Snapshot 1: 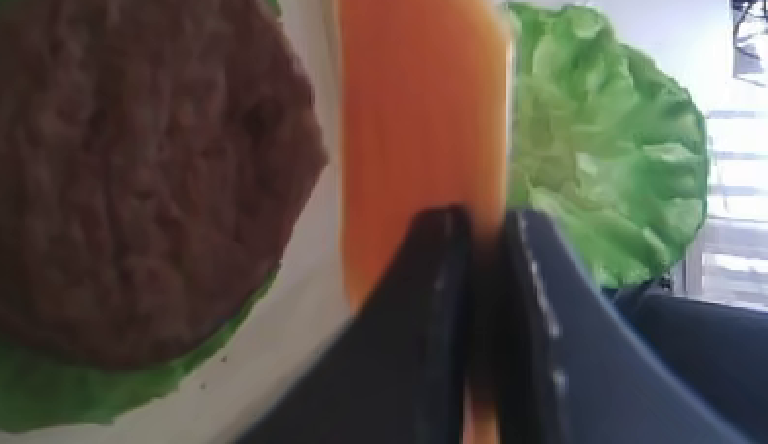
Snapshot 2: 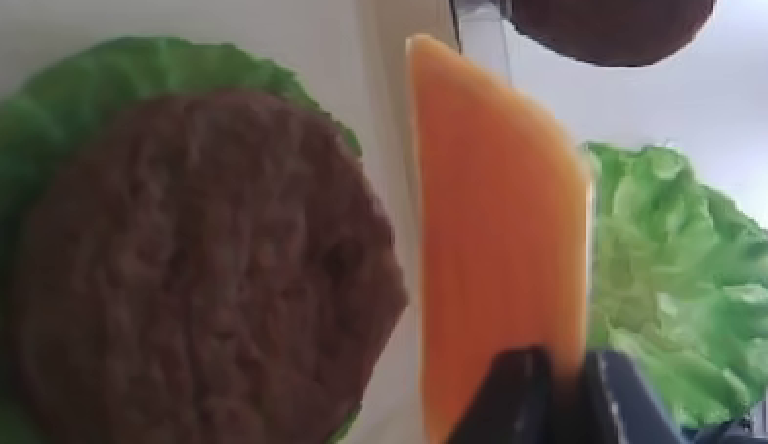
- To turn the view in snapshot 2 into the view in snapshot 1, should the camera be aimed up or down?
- Down
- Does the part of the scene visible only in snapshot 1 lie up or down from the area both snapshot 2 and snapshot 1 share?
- Down
